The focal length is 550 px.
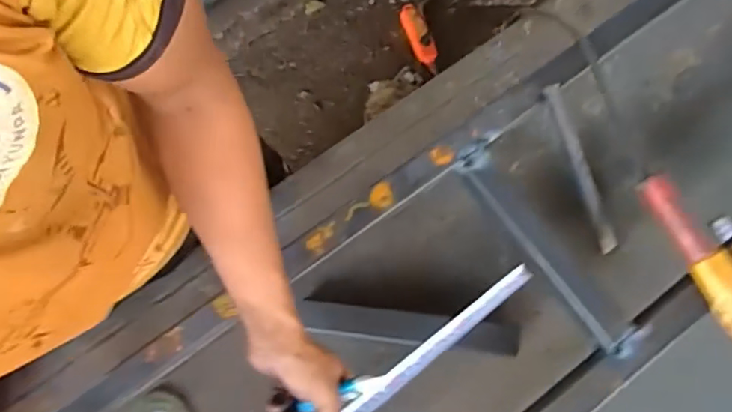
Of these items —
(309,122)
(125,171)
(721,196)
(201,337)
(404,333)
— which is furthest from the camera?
(309,122)

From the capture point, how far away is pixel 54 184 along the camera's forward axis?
0.260m

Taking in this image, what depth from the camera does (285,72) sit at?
1.553 metres

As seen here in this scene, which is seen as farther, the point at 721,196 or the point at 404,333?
the point at 721,196

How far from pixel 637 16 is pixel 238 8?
39.38 inches

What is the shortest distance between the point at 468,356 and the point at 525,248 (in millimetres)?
170

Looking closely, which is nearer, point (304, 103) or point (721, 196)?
point (721, 196)

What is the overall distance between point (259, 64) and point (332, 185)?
0.904 metres

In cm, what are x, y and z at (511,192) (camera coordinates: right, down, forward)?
(17.3, -1.6, 65.4)

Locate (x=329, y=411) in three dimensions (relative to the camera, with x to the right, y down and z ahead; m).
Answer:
(-0.034, 0.195, 0.522)

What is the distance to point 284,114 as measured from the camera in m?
1.523

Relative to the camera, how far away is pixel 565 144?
0.682 metres

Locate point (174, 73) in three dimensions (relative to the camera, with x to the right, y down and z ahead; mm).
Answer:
(-117, -81, 335)

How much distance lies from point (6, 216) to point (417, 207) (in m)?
0.534

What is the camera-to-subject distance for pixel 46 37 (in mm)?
213

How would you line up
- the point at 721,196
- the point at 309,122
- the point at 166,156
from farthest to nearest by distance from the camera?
the point at 309,122
the point at 721,196
the point at 166,156

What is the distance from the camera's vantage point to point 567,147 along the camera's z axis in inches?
26.90

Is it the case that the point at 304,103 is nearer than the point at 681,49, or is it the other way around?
the point at 681,49

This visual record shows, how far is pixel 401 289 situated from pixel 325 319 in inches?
4.40

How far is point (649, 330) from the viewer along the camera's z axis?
0.610 m

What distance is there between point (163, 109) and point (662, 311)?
56.3 centimetres

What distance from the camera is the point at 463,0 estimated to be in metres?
1.636

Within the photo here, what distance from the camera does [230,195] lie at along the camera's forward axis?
1.464 feet
